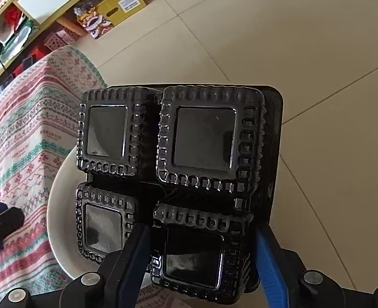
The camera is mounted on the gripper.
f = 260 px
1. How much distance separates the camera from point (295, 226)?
45.0 cm
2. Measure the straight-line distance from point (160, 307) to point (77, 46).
114.1 cm
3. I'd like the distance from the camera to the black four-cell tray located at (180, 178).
10.2 cm
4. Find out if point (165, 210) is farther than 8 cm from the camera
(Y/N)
Y
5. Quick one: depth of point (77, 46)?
107.3 cm
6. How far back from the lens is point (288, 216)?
46.2 cm
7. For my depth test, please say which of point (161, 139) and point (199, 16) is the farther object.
Point (199, 16)
